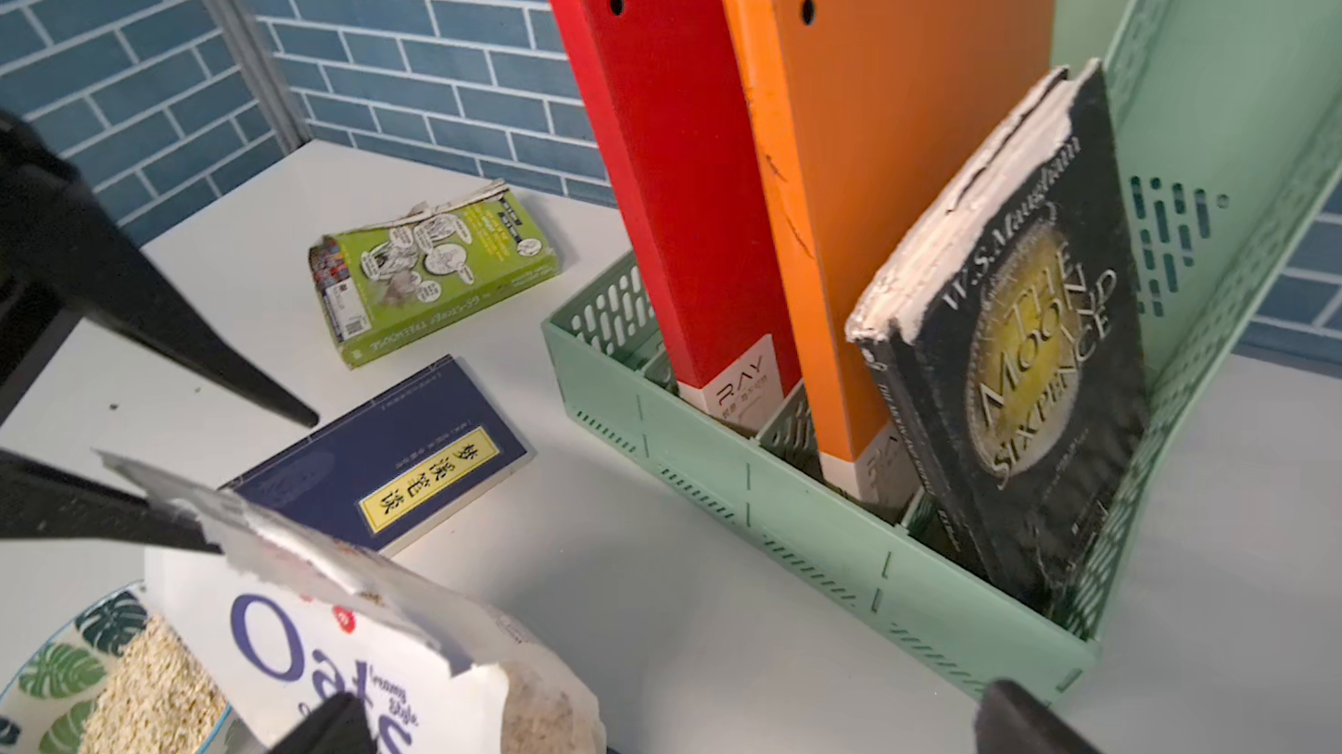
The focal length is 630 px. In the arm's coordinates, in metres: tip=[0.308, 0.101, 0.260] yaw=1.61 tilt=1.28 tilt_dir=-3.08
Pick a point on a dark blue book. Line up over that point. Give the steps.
Dark blue book: pixel (416, 452)
Spot straight below the gripper: below the picture
Gap right in the picture ≈ -0.197 m
Gap up in the picture ≈ 0.251 m
Picture right, in the arm's axes = (cos(yaw), sin(yaw)) = (cos(1.61), sin(1.61)) = (-0.039, 0.999)
Picture up, in the arm's axes = (-sin(yaw), cos(yaw)) = (-0.999, -0.039)
Move = gap right × picture right + gap up × picture up = -0.197 × (-0.039, 0.999) + 0.251 × (-0.999, -0.039) = (-0.243, -0.207) m
Goal = tip + move = (0.308, 0.101) + (-0.243, -0.207) = (0.065, -0.106) m
Distance to move = √((-0.243)² + (-0.207)²) = 0.319 m
Lined up to begin with (within 0.02 m)? 0.319 ≥ 0.02, so no
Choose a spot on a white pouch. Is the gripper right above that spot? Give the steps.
White pouch: pixel (298, 614)
Spot straight below the gripper: below the picture
Gap right in the picture ≈ -0.117 m
Gap up in the picture ≈ 0.054 m
Picture right, in the arm's axes = (cos(yaw), sin(yaw)) = (cos(1.61), sin(1.61)) = (-0.039, 0.999)
Picture up, in the arm's axes = (-sin(yaw), cos(yaw)) = (-0.999, -0.039)
Move = gap right × picture right + gap up × picture up = -0.117 × (-0.039, 0.999) + 0.054 × (-0.999, -0.039) = (-0.049, -0.119) m
Goal = tip + move = (0.308, 0.101) + (-0.049, -0.119) = (0.259, -0.018) m
Distance to move = √((-0.049)² + (-0.119)²) = 0.129 m
Lined up (within 0.02 m)? 0.129 ≥ 0.02, so no
